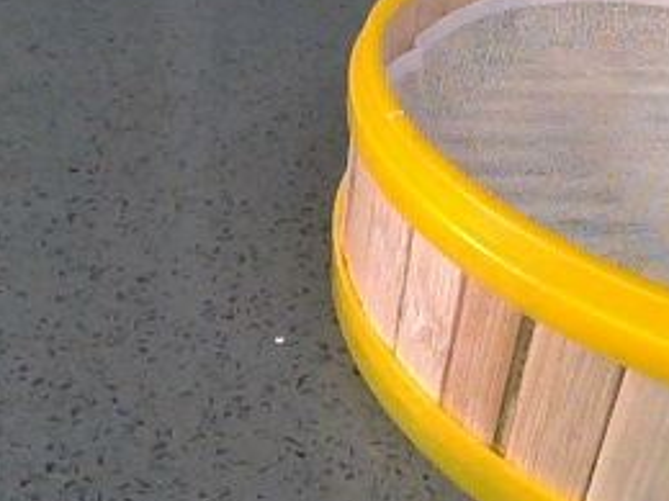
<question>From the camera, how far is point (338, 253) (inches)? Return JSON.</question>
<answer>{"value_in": 10.4}</answer>
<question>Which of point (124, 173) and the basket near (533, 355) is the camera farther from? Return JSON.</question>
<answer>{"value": "point (124, 173)"}</answer>
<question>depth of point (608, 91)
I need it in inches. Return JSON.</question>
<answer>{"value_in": 12.7}</answer>
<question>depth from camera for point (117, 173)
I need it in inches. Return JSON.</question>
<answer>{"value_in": 12.5}</answer>
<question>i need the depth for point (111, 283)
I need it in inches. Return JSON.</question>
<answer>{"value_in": 10.7}</answer>
